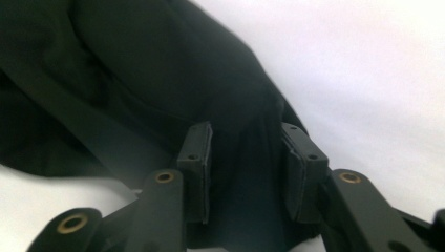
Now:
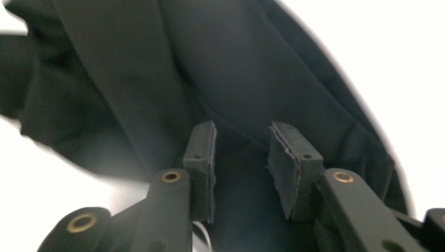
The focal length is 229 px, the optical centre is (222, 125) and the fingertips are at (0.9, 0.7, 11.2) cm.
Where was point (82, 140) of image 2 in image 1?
[30, 151]
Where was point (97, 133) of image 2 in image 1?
[43, 143]
